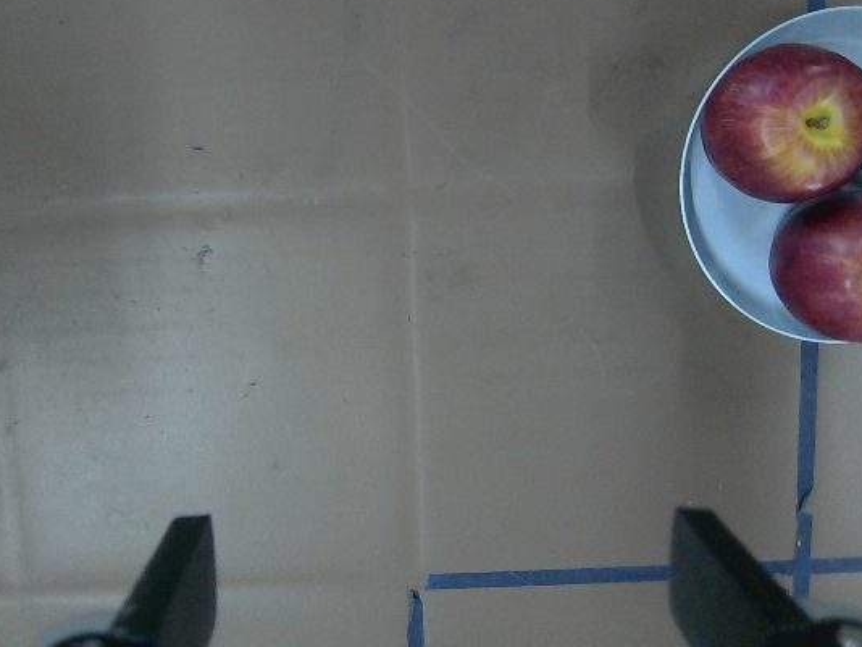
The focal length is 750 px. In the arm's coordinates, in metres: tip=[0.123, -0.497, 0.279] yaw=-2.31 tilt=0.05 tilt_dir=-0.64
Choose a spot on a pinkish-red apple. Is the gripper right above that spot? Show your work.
Pinkish-red apple: at (793, 113)
Where the gripper would land: (410, 335)
Offset right in the picture ≈ 0.181 m
Offset up in the picture ≈ 0.115 m
Picture right, in the arm's axes = (cos(yaw), sin(yaw)) = (cos(-2.31), sin(-2.31)) = (-0.674, -0.739)
Picture up, in the arm's axes = (-sin(yaw), cos(yaw)) = (0.739, -0.674)
Move = offset right * picture right + offset up * picture up = 0.181 * (-0.674, -0.739) + 0.115 * (0.739, -0.674) = (-0.037, -0.211) m
Goal = tip + move = (0.123, -0.497) + (-0.037, -0.211) = (0.086, -0.708) m
Distance to move = sqrt((-0.037)^2 + (-0.211)^2) = 0.214 m
Lined up (within 0.02 m)? 0.214 >= 0.02, so no
